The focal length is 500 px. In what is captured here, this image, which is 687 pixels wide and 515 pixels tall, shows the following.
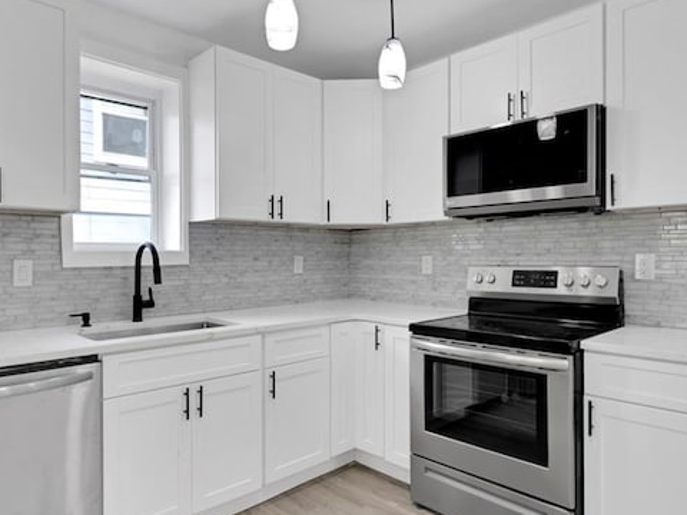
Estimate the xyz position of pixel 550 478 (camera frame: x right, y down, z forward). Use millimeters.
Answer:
(838, 901, 2090)

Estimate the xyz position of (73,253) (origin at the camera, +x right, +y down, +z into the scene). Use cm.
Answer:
(-132, -2, 239)

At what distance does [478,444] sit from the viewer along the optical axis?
233 cm

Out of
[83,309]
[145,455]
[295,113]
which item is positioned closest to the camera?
[145,455]

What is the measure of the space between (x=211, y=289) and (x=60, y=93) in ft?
4.26

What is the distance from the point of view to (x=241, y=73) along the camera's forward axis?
2757 mm

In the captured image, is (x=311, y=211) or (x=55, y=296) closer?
(x=55, y=296)

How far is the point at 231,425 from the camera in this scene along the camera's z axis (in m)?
2.34

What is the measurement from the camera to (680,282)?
7.74 feet

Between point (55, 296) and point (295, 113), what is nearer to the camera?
point (55, 296)

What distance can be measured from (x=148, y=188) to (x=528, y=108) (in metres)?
2.07

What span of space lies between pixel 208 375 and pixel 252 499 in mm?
745

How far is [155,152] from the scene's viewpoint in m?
2.87

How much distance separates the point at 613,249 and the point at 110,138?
267cm

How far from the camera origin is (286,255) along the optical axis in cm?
339

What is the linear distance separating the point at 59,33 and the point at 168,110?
2.69ft

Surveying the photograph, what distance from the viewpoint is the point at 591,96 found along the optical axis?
7.69 feet

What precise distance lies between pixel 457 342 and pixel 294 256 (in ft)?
4.67

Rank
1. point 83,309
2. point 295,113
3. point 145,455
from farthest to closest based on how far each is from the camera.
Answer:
1. point 295,113
2. point 83,309
3. point 145,455

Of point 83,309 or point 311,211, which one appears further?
point 311,211

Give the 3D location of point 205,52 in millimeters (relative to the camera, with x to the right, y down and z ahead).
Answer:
(-758, -1122, 2738)

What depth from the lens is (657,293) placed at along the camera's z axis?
95.5 inches

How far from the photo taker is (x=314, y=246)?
3576mm
